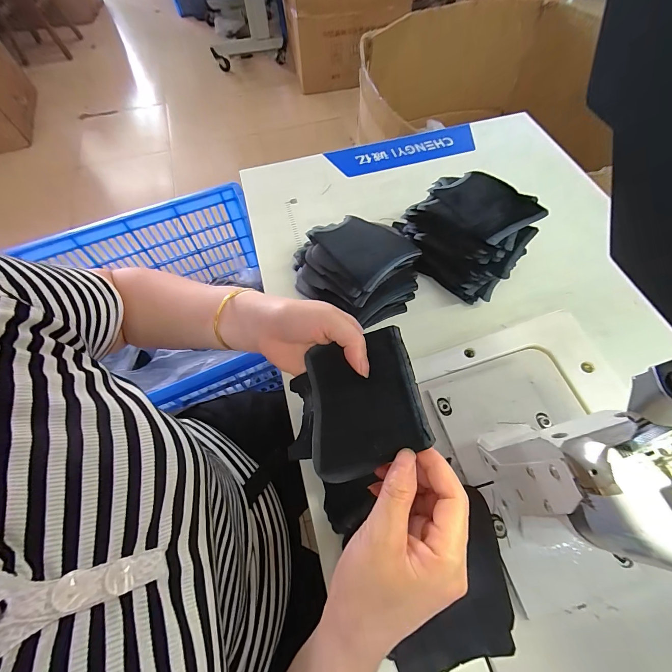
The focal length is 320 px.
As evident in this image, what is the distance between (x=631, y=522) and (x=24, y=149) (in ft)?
8.785

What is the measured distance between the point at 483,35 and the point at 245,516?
1474 millimetres

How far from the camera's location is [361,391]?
0.859 ft

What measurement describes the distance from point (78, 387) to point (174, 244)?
729 mm

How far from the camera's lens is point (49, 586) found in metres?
0.146

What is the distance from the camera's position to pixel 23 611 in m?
0.136

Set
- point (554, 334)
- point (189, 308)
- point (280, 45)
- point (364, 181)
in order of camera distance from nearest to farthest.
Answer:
point (189, 308) → point (554, 334) → point (364, 181) → point (280, 45)

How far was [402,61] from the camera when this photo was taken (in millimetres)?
1086

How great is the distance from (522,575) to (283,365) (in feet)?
0.890

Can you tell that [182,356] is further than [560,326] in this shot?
Yes

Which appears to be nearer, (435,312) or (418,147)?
(435,312)

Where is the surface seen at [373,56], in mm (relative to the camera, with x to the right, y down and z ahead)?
(122, -902, 1040)

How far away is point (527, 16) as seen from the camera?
1.007 metres

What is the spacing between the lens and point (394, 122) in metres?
0.825

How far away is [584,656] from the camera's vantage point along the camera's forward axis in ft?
0.816

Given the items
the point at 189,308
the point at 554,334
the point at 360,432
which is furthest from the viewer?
the point at 554,334

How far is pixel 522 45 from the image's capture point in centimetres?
106.7

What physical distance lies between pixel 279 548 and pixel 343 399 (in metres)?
0.229

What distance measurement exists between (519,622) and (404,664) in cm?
9.9

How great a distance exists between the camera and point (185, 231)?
80.7 centimetres

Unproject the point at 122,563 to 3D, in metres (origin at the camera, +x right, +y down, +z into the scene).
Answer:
(-0.112, 0.119, 0.168)

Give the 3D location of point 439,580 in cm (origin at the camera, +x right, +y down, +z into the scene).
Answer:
(5.8, 13.7, 18.0)

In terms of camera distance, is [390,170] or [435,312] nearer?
[435,312]
